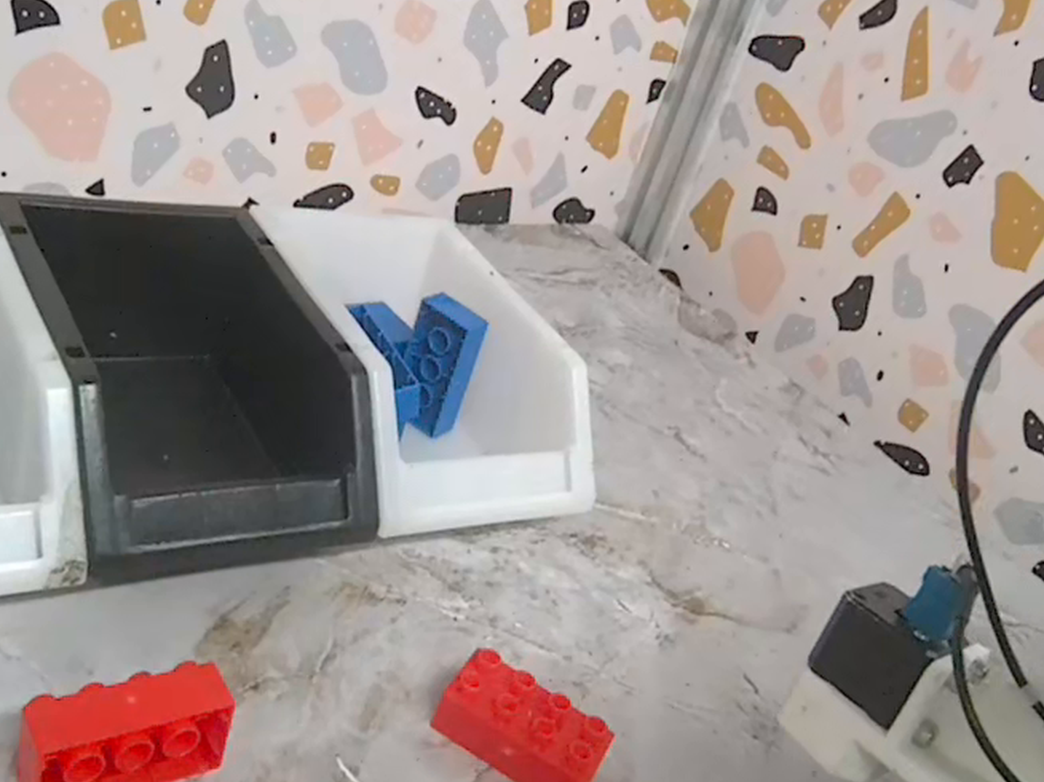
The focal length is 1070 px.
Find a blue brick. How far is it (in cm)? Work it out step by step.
Location: (446, 348)
Edge pixels: (418, 425), (459, 302)
Size in the image = √((459 − 418)² + (425 − 302)²) = 130 px
Real size ≈ 6.6 cm
Depth = focal length × real size / size in the image = 1070 × 6.6 / 130 = 54.3 cm
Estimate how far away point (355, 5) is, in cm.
68.7
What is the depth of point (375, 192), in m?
0.78
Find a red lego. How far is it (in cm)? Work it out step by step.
Location: (521, 728)
Edge pixels: (454, 683), (595, 777)
Size in the image = √((595 − 454)² + (777 − 683)²) = 169 px
Real size ≈ 6.2 cm
Depth = focal length × real size / size in the image = 1070 × 6.2 / 169 = 39.3 cm
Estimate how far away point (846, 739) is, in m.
0.31
